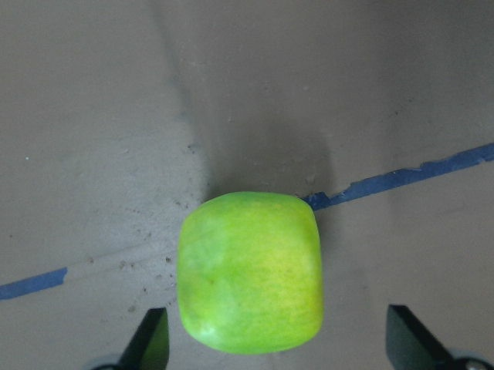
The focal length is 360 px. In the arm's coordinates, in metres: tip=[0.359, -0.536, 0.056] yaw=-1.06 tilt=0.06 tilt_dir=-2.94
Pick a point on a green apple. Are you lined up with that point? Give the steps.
Green apple: at (249, 275)
Spot straight below the gripper: (275, 316)
Offset right in the picture: about -0.010 m
Offset up in the picture: about 0.024 m
Picture right, in the arm's axes = (cos(yaw), sin(yaw)) = (cos(-1.06), sin(-1.06)) = (0.489, -0.872)
Picture up, in the arm's axes = (-sin(yaw), cos(yaw)) = (0.872, 0.489)
Move = offset right * picture right + offset up * picture up = -0.010 * (0.489, -0.872) + 0.024 * (0.872, 0.489) = (0.016, 0.020) m
Goal = tip + move = (0.359, -0.536) + (0.016, 0.020) = (0.375, -0.516) m
Distance to move = sqrt(0.016^2 + 0.020^2) = 0.026 m
Lined up (within 0.02 m)? 0.026 >= 0.02, so no
